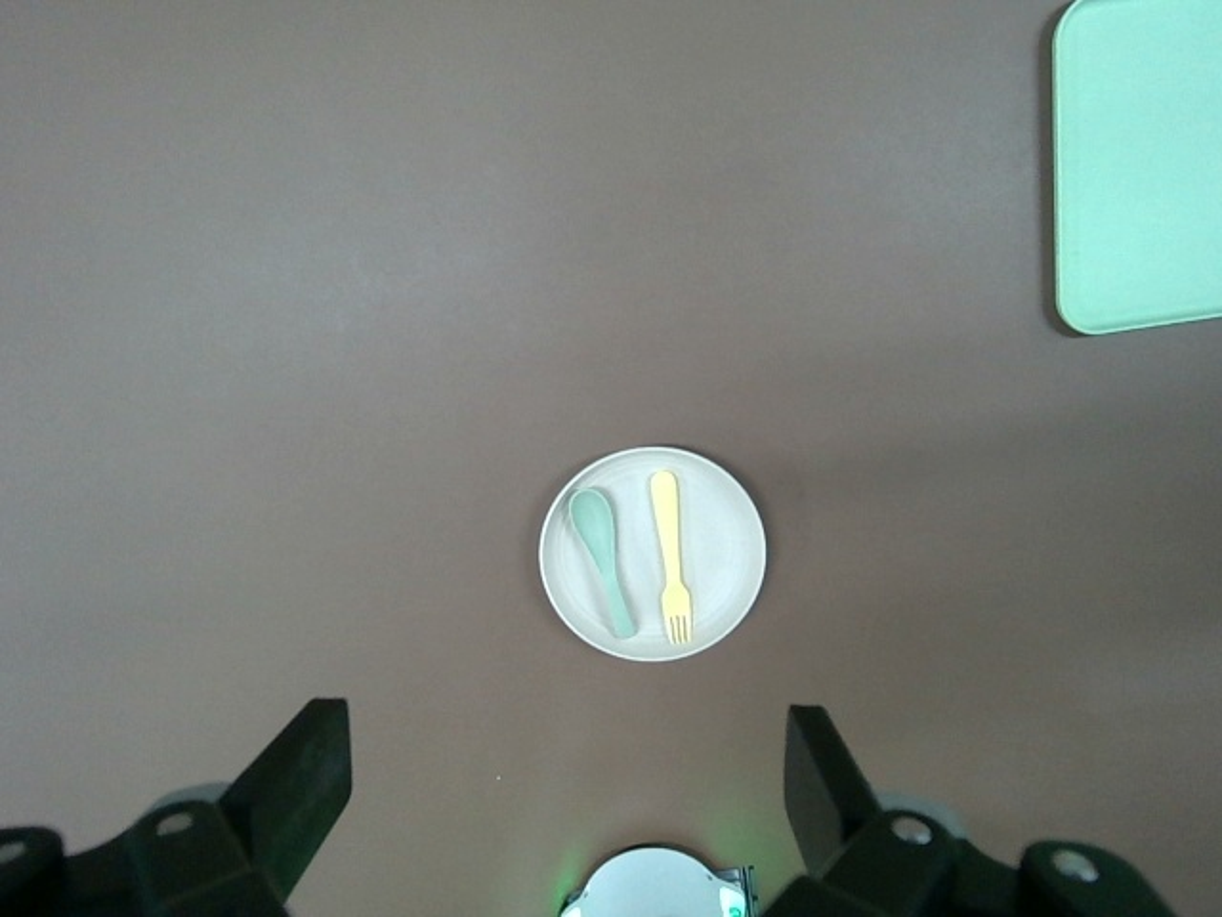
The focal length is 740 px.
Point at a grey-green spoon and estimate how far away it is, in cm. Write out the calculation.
Location: (592, 516)
Opposite edges: (582, 490), (634, 632)
Size in pixels = √((634 - 582)² + (632 - 490)²) = 151 px
Actual size ≈ 14.1 cm
Depth = focal length · actual size / size in pixels = 740 · 14.1 / 151 = 69.1 cm
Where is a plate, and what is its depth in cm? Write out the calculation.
Location: (722, 549)
Opposite edges: (539, 554), (764, 554)
Size in pixels = 764 - 539 = 225 px
Actual size ≈ 20.1 cm
Depth = focal length · actual size / size in pixels = 740 · 20.1 / 225 = 66.1 cm
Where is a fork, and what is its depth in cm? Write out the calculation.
Location: (663, 488)
Opposite edges: (660, 471), (681, 643)
Size in pixels = √((681 - 660)² + (643 - 471)²) = 173 px
Actual size ≈ 16.2 cm
Depth = focal length · actual size / size in pixels = 740 · 16.2 / 173 = 69.3 cm
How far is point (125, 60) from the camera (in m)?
0.585
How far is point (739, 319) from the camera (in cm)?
63.0
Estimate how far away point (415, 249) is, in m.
0.616
